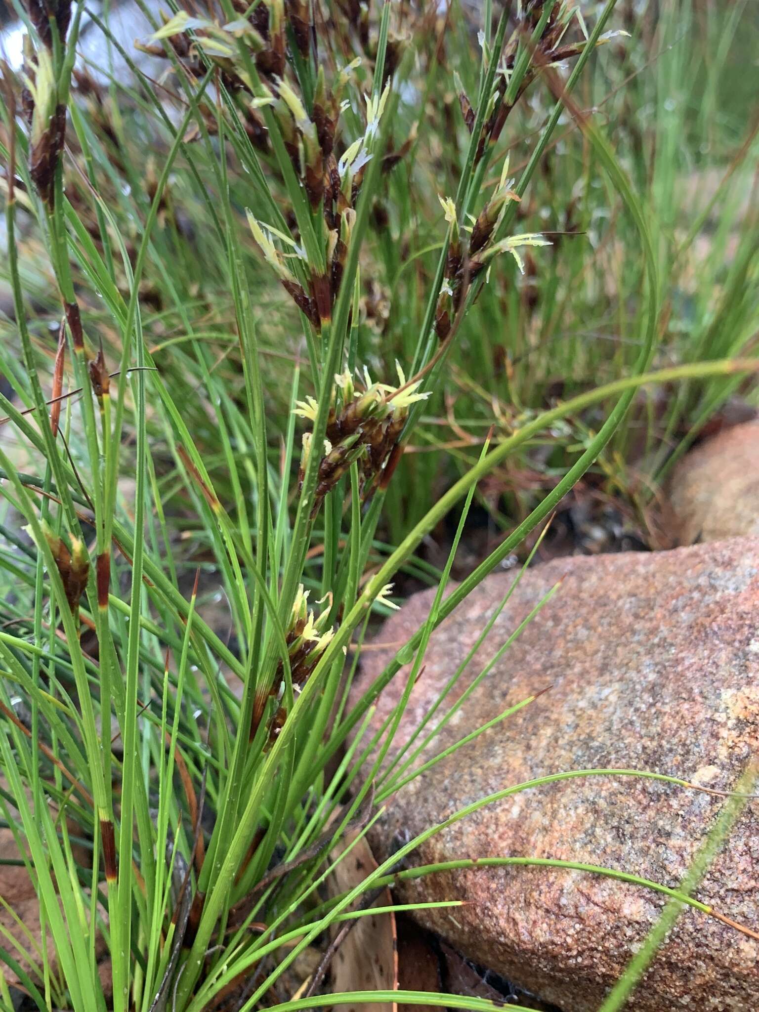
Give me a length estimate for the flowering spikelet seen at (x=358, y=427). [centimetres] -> 3 cm.
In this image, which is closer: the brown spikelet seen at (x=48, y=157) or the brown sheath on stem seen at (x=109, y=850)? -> The brown spikelet.
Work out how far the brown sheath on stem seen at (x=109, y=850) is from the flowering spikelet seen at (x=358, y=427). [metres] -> 0.09 m.
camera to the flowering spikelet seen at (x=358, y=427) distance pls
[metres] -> 0.13 m.
